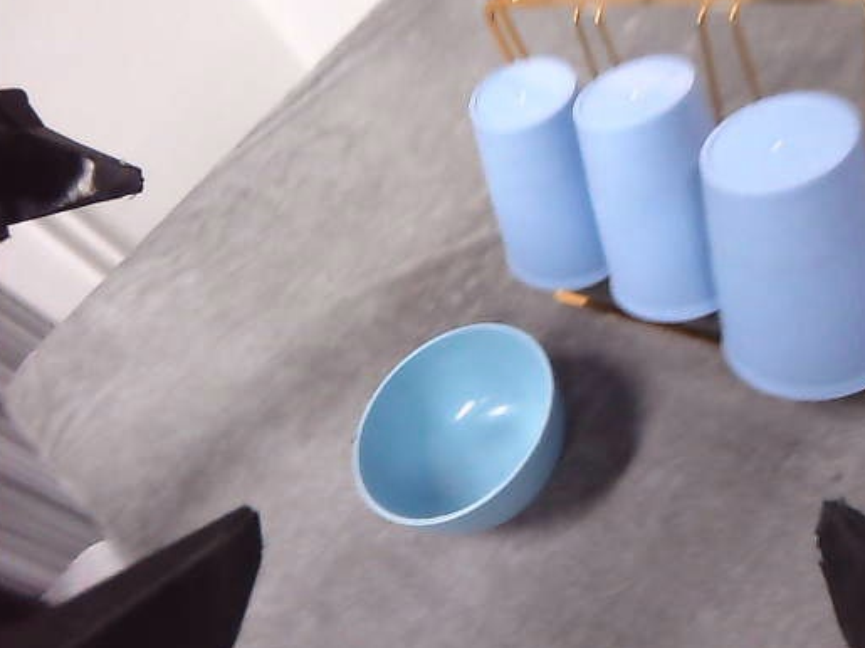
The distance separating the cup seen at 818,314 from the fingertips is 8.1in.
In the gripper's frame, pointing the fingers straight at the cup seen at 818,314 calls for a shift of 4.3in right and 0.9in down.
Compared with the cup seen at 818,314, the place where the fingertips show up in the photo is lower.
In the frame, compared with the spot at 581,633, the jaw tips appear higher.
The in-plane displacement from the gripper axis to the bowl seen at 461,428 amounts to 1.8in left and 5.2in down.
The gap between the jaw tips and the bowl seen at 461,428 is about 12.7in.
